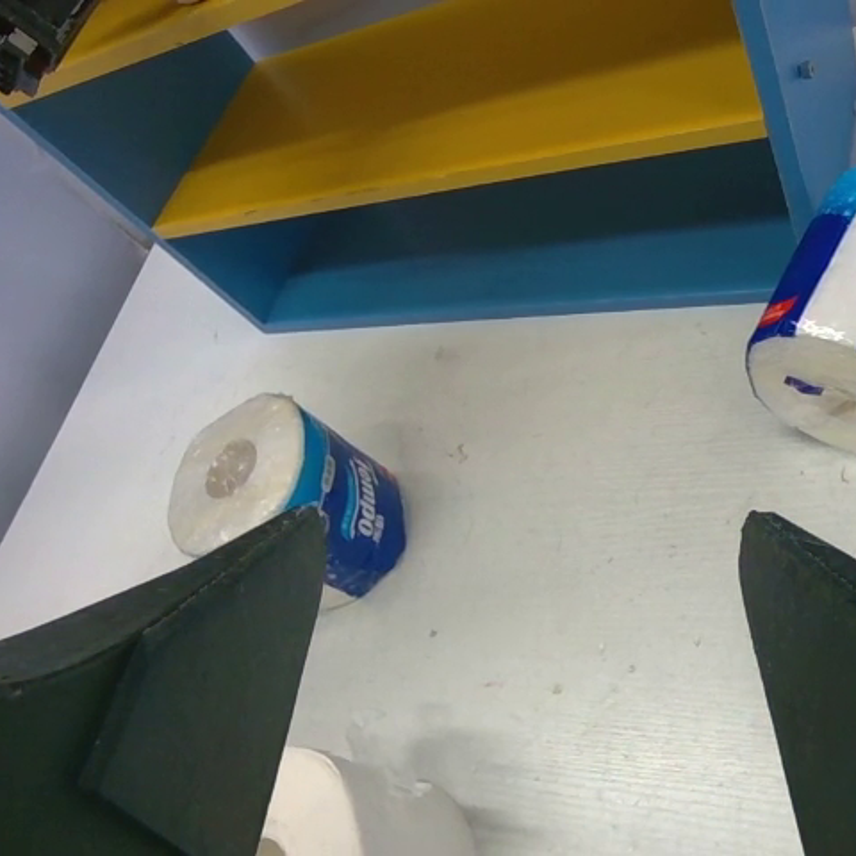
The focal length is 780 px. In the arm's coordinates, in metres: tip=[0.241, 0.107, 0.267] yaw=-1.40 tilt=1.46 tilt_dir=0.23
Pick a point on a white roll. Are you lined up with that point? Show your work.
White roll: at (343, 812)
Spot straight below the gripper: (794, 756)
Error right in the image ≈ -0.174 m
Error up in the image ≈ -0.026 m
Image right, in the arm's axes = (cos(yaw), sin(yaw)) = (cos(-1.40), sin(-1.40)) = (0.170, -0.985)
Image up, in the arm's axes = (-sin(yaw), cos(yaw)) = (0.985, 0.170)
Move = error right × image right + error up × image up = -0.174 × (0.170, -0.985) + (-0.026) × (0.985, 0.170) = (-0.055, 0.167) m
New position = tip + move = (0.241, 0.107) + (-0.055, 0.167) = (0.186, 0.274) m
Length of the move = √((-0.055)² + 0.167²) = 0.176 m
Lined up (within 0.02 m)? 0.176 ≥ 0.02, so no
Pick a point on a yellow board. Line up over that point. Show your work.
Yellow board: at (480, 90)
Spot straight below the gripper: (794, 756)
Error right in the image ≈ -0.106 m
Error up in the image ≈ 0.390 m
Image right, in the arm's axes = (cos(yaw), sin(yaw)) = (cos(-1.40), sin(-1.40)) = (0.170, -0.985)
Image up, in the arm's axes = (-sin(yaw), cos(yaw)) = (0.985, 0.170)
Move = error right × image right + error up × image up = -0.106 × (0.170, -0.985) + 0.390 × (0.985, 0.170) = (0.366, 0.171) m
New position = tip + move = (0.241, 0.107) + (0.366, 0.171) = (0.607, 0.278) m
Length of the move = √(0.366² + 0.171²) = 0.404 m
Lined up before moving (within 0.02 m)? 0.404 ≥ 0.02, so no
